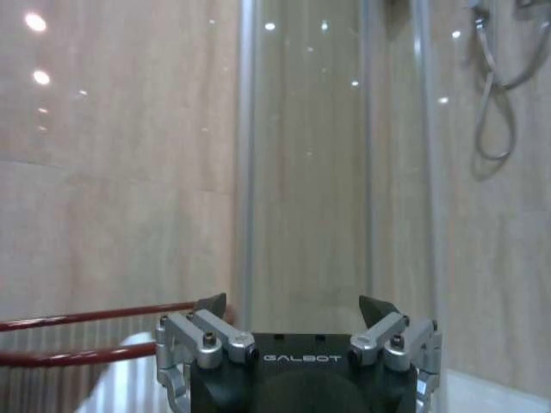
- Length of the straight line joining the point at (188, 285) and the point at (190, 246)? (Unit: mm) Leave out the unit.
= 66
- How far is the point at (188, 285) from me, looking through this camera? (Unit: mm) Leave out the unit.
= 635
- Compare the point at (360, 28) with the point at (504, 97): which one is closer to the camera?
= point at (360, 28)
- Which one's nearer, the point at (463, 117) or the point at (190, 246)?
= point at (190, 246)
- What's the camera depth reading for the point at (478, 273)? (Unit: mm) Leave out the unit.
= 999
